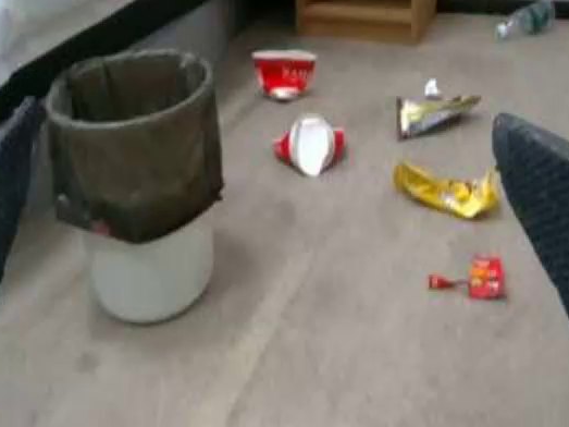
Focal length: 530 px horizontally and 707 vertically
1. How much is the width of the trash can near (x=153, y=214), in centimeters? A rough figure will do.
24 cm
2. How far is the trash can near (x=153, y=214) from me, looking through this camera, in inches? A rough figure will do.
28 in
